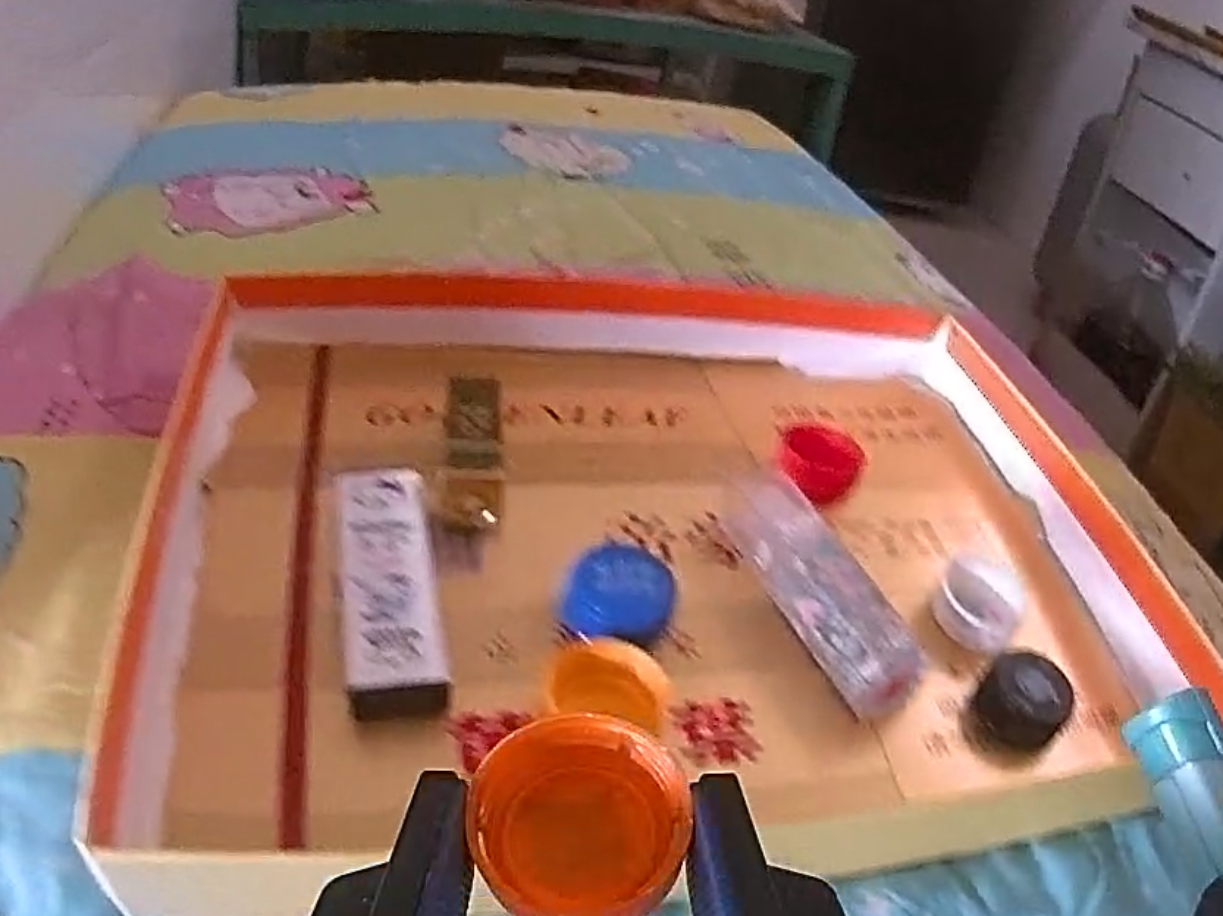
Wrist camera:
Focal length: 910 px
the blue cap at column 614, row 595 camera range	234mm.
width of the blue cap at column 614, row 595	29mm.
